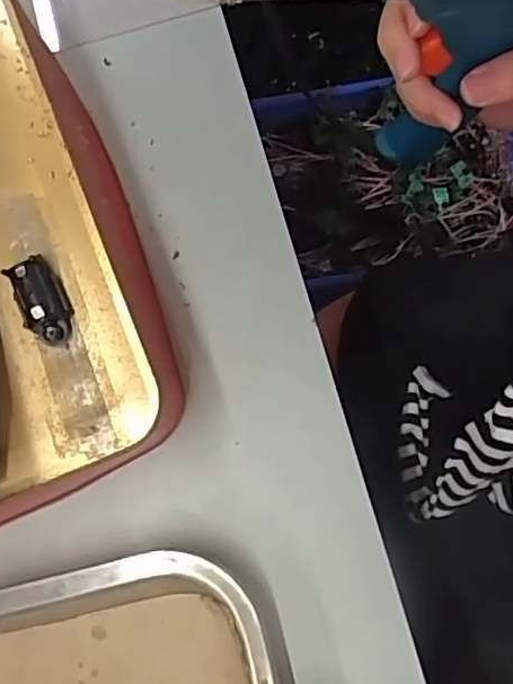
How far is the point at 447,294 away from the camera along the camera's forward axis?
505mm

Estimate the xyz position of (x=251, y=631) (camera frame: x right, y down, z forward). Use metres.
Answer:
(-0.002, 0.119, 0.291)

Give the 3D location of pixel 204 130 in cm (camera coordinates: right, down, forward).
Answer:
(-2.7, -11.3, 34.5)

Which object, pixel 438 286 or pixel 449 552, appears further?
pixel 438 286

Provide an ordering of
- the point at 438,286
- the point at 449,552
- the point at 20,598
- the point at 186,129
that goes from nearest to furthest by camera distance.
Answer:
the point at 20,598
the point at 186,129
the point at 449,552
the point at 438,286

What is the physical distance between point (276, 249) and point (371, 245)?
1.645 ft

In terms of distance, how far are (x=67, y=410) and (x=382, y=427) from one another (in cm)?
25.9

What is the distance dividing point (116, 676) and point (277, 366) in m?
0.154

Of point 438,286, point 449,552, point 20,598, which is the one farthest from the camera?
point 438,286

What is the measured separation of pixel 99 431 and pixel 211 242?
0.120m

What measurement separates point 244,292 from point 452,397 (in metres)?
0.200

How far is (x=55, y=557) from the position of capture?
0.313 metres

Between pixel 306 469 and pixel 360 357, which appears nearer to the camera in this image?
pixel 306 469

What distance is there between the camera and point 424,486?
0.455m

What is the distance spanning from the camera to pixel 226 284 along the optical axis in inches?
13.09

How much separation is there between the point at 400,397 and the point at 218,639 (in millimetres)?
222

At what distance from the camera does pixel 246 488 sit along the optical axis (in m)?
0.321

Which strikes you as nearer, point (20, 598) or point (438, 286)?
point (20, 598)

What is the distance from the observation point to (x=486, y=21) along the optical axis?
0.851 ft

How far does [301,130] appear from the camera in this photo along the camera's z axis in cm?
81.7

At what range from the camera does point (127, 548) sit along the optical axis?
0.317 meters

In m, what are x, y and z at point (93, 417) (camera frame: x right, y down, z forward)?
(-0.064, 0.029, 0.262)

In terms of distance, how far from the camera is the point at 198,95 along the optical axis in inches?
13.62
